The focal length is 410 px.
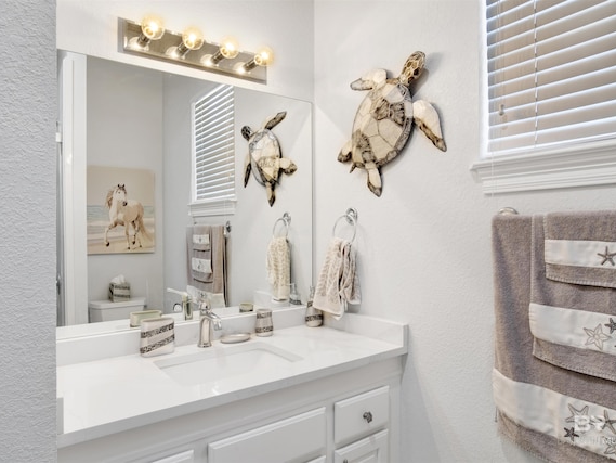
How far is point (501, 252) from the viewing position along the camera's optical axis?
4.01 ft

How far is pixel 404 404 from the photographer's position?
159cm

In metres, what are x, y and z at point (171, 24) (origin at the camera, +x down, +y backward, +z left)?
(-0.81, -1.59, 0.54)

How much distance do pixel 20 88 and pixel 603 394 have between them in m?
1.35

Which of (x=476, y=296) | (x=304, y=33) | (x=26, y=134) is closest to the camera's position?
(x=26, y=134)

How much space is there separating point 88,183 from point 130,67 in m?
0.47

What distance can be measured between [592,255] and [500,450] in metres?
0.69

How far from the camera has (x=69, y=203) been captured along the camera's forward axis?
1383 mm

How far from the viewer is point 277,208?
193cm

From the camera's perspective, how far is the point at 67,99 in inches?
54.4

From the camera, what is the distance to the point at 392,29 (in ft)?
5.37

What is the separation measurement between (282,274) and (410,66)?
40.8 inches

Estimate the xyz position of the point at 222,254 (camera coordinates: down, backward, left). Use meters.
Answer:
(0.10, -1.75, 0.37)

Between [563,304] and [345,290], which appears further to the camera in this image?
[345,290]

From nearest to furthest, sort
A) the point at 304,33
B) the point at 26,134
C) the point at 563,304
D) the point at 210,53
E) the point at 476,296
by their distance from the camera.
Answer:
1. the point at 26,134
2. the point at 563,304
3. the point at 476,296
4. the point at 210,53
5. the point at 304,33

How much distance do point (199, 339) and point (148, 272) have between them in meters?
0.32

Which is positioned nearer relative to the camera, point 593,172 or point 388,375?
point 593,172

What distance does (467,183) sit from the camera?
54.7 inches

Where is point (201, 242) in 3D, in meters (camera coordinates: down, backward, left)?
(0.04, -1.68, 0.44)

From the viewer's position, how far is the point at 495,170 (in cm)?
130

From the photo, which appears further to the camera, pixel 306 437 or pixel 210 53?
pixel 210 53

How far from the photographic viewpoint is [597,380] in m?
1.04

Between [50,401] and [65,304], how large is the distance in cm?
98
